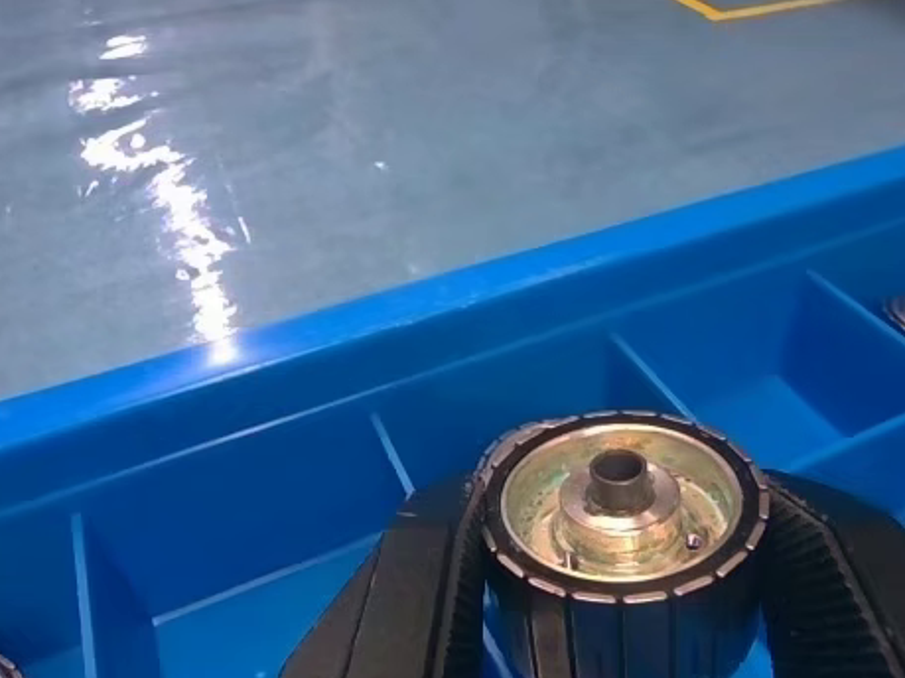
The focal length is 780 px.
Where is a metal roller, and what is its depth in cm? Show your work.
Location: (624, 515)
Opposite edges: (491, 567), (749, 558)
Apparent size = √((749 − 491)² + (567 − 558)²) = 258 px
Physical size ≈ 2.8 cm
Depth = focal length × physical size / apparent size = 780 × 2.8 / 258 = 8.5 cm
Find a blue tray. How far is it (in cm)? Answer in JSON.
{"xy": [140, 529], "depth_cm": 14.4}
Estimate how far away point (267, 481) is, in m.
0.151
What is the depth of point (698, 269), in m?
0.176
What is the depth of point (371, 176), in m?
0.322
